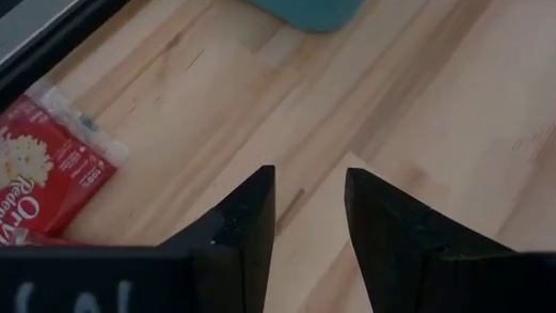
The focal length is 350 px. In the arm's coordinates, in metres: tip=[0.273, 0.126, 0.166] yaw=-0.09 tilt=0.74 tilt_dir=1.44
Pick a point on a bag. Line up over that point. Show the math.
Bag: at (19, 182)
Spot straight below the gripper: (290, 233)
Error right in the image ≈ -0.208 m
Error up in the image ≈ 0.034 m
Image right, in the arm's axes = (cos(yaw), sin(yaw)) = (cos(-0.09), sin(-0.09)) = (0.996, -0.090)
Image up, in the arm's axes = (-sin(yaw), cos(yaw)) = (0.090, 0.996)
Move = error right * image right + error up * image up = -0.208 * (0.996, -0.090) + 0.034 * (0.090, 0.996) = (-0.204, 0.053) m
New position = tip + move = (0.273, 0.126) + (-0.204, 0.053) = (0.069, 0.179) m
Distance to move = sqrt((-0.204)^2 + 0.053^2) = 0.211 m
Lined up already (within 0.02 m)? 0.211 >= 0.02, so no
